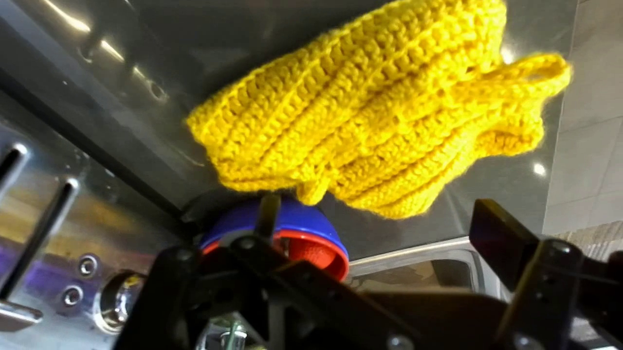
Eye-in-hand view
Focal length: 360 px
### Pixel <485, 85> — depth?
0.175 m from the camera.

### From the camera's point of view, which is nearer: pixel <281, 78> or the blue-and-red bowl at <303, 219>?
Going with pixel <281, 78>.

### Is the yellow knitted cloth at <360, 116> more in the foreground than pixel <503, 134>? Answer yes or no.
yes

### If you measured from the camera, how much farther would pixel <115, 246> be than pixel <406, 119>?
Pixel <115, 246> is 0.035 m farther back.

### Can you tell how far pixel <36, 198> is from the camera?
About 0.197 m.

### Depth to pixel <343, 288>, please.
Pixel <343, 288> sits about 0.090 m away.

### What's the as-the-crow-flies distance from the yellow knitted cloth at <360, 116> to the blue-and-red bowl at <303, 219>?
I get 0.119 m.

